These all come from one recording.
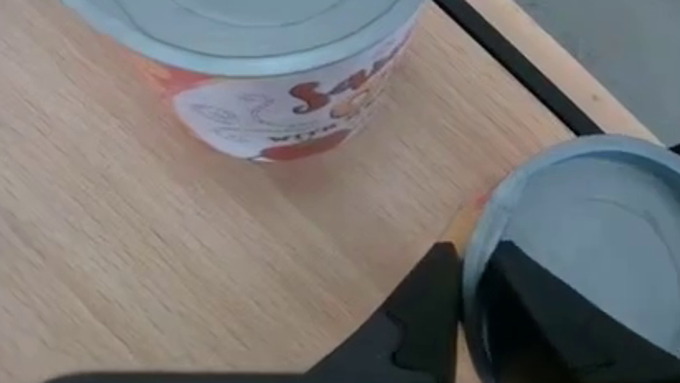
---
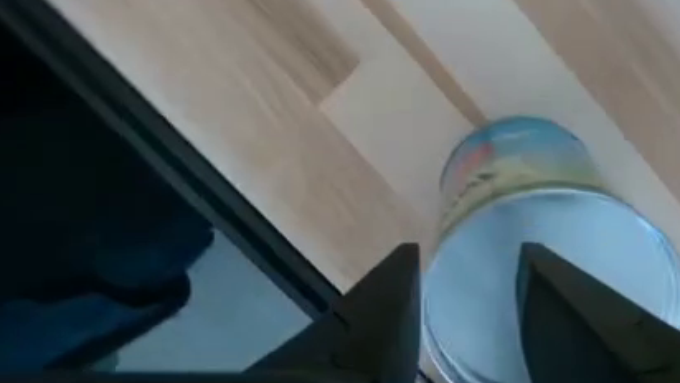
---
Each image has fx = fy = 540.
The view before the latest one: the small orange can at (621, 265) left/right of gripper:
right
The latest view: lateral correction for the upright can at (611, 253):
right
